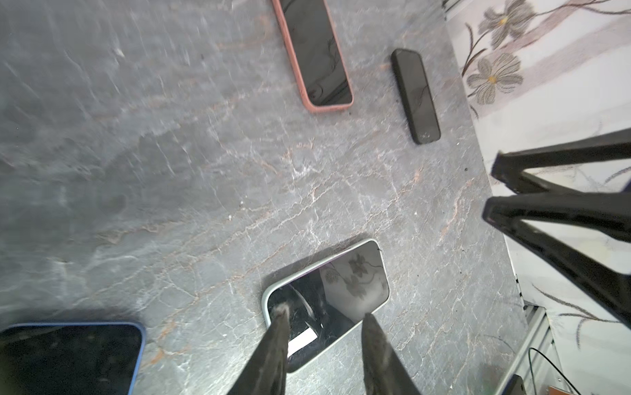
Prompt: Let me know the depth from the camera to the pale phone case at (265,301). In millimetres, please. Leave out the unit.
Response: 206

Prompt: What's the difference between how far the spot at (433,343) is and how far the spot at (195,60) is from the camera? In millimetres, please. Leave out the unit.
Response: 108

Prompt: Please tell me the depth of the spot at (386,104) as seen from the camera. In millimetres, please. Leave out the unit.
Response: 341

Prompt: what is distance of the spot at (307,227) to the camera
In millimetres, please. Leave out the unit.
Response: 245

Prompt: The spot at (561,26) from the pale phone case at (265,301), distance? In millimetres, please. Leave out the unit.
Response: 684

